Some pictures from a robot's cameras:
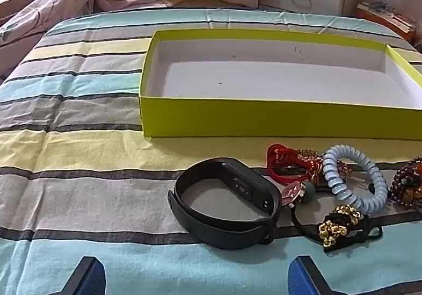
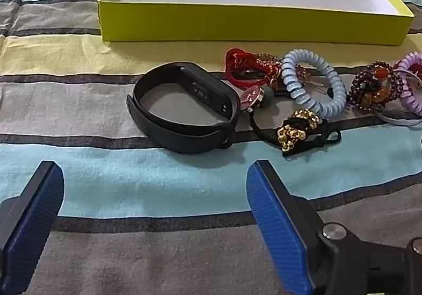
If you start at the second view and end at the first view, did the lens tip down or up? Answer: up
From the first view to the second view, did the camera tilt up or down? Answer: down
